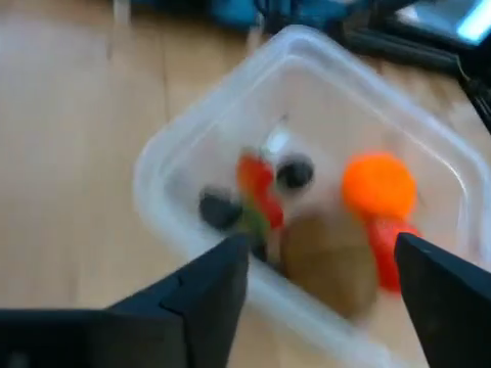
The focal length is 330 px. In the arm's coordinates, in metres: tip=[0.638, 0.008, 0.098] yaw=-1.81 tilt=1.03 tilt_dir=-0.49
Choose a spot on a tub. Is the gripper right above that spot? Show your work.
Tub: pixel (164, 163)
Where the gripper would land: (279, 283)
Gap right in the picture ≈ -0.056 m
Gap up in the picture ≈ 0.035 m
Picture right, in the arm's axes = (cos(yaw), sin(yaw)) = (cos(-1.81), sin(-1.81)) = (-0.237, -0.972)
Picture up, in the arm's axes = (-sin(yaw), cos(yaw)) = (0.972, -0.237)
Move = gap right * picture right + gap up * picture up = -0.056 * (-0.237, -0.972) + 0.035 * (0.972, -0.237) = (0.047, 0.046) m
Target = tip + move = (0.638, 0.008) + (0.047, 0.046) = (0.685, 0.054) m
Distance to move = sqrt(0.047^2 + 0.046^2) = 0.066 m
Lined up (within 0.02 m)? 0.066 >= 0.02, so no
